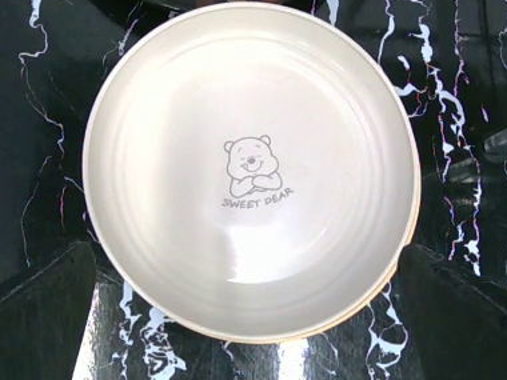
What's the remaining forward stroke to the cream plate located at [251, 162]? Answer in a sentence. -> Along the gripper's pointing direction, the cream plate located at [251, 162] lies ahead of the fingertips by 5.6 inches.
